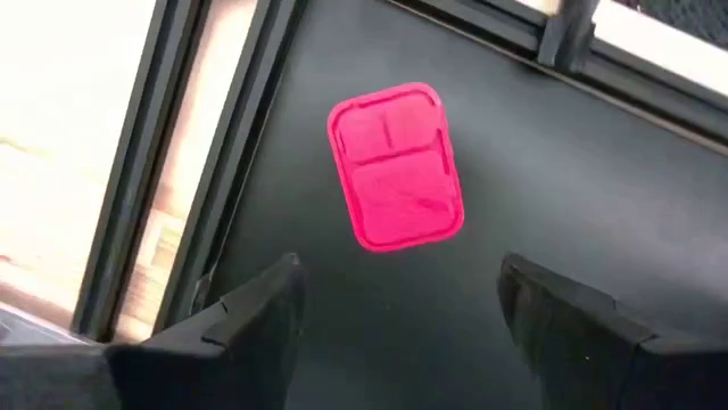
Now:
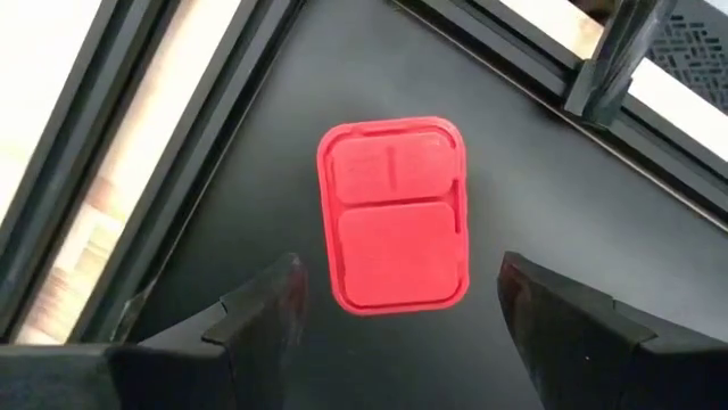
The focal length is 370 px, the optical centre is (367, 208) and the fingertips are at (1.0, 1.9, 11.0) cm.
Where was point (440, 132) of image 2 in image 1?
[421, 94]
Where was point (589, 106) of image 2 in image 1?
[561, 54]
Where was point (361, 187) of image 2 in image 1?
[364, 147]
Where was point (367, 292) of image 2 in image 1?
[382, 232]
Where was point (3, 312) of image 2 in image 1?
[105, 303]
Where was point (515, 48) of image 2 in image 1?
[489, 17]
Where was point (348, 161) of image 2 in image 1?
[351, 129]
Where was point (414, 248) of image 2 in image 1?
[414, 191]
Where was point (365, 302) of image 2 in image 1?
[382, 240]
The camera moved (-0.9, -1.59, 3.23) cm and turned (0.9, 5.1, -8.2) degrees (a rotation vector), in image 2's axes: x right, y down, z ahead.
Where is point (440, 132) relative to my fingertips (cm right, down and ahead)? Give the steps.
Match in image 1: (421, 94)
Lens distortion: small
Corrected for the turn = (421, 94) rotated by (-0.9, -5.1, 8.2) degrees = (403, 108)
Shift in x = 403 - 440 = -37 px
Pixels from centre = 403 - 367 = 36 px
Depth = (focal length * move right - pixels from centre * move ahead) / shift = (370 * (-0.9) - 36 * 3.23) / (-37) = (-333 - 116.28) / (-37) = -449.28 / (-37) = 12.1 cm
Right of the camera = (x - centre x) * depth / focal length = (440 - 367) * 12.1 / 370 = 2.4 cm
Down from the camera = (y - centre y) * depth / focal length = (132 - 208) * 12.1 / 370 = -2.5 cm
From the fingertips = (right, down, depth) - fingertips = (2.4, -2.5, 12.1) - (1.0, 1.9, 11.0) = (1.4, -4.4, 1.1) cm
If I closed now, would that point be between the fingertips? no
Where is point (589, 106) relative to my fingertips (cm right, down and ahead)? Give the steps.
Match in image 1: (561, 54)
Lens distortion: small
Corrected for the turn = (561, 54) rotated by (-0.9, -5.1, 8.2) degrees = (538, 93)
Shift in x = 538 - 589 = -51 px
Pixels from centre = 538 - 367 = 171 px
Depth = (focal length * move right - pixels from centre * move ahead) / shift = (370 * (-0.9) - 171 * 3.23) / (-51) = (-333 - 552.33) / (-51) = -885.33 / (-51) = 17.4 cm
Right of the camera: about 10.6 cm
Down from the camera: about -4.9 cm
From the fingertips = (right, down, depth) - fingertips = (10.6, -4.9, 17.4) - (1.0, 1.9, 11.0) = (9.6, -6.8, 6.4) cm
If I closed now, would that point be between the fingertips? no
